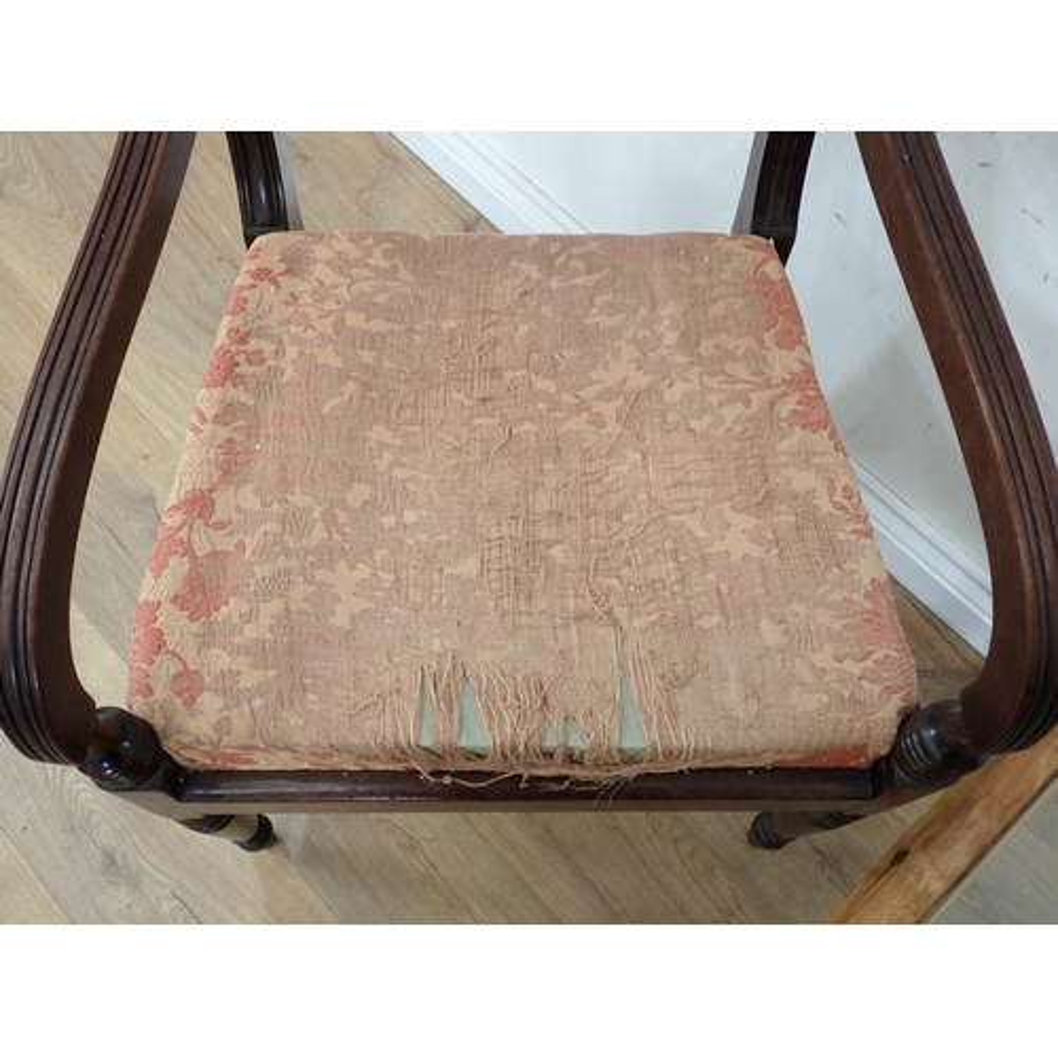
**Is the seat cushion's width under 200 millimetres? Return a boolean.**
false

